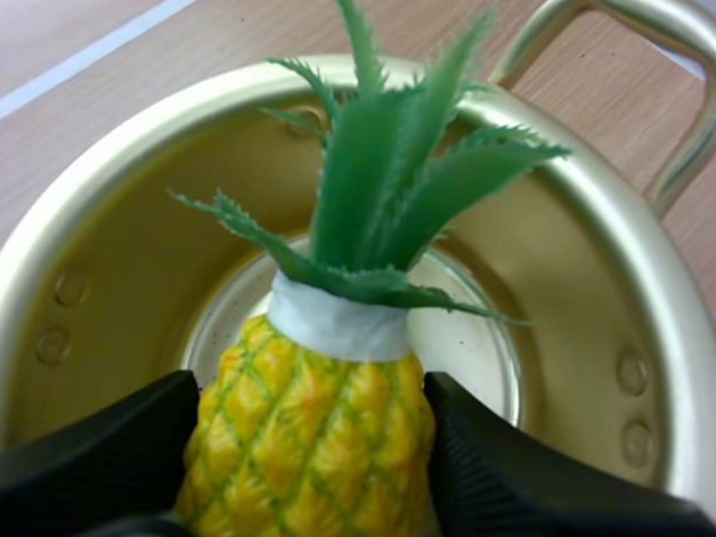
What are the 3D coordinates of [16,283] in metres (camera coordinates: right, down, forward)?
(-0.084, 0.004, 0.109)

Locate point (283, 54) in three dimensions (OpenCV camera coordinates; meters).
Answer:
(-0.035, -0.100, 0.205)

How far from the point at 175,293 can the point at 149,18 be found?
0.154 meters

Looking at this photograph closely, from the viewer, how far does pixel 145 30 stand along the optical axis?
0.711ft

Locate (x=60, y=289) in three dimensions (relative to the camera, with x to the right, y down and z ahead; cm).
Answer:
(-7.9, 0.5, 11.7)

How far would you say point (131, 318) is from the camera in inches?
5.54

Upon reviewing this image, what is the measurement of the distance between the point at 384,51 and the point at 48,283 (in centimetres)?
16.3

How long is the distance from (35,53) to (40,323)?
177 mm

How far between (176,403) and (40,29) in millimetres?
226

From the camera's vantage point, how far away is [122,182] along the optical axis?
0.391 ft

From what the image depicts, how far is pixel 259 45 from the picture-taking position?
0.208 meters

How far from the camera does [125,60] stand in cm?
21.1

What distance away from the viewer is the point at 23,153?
0.198m

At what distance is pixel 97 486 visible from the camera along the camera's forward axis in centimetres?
7.6

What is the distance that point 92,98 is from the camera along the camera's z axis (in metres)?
0.205

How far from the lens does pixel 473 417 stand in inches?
3.41

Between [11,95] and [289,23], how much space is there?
0.136 metres

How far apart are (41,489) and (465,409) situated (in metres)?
0.074

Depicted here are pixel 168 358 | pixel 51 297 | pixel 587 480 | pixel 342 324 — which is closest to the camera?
pixel 587 480

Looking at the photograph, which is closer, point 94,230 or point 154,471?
point 154,471

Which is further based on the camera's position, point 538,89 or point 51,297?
point 538,89

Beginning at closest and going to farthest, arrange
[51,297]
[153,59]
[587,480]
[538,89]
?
1. [587,480]
2. [51,297]
3. [538,89]
4. [153,59]

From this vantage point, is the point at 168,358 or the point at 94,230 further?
the point at 168,358
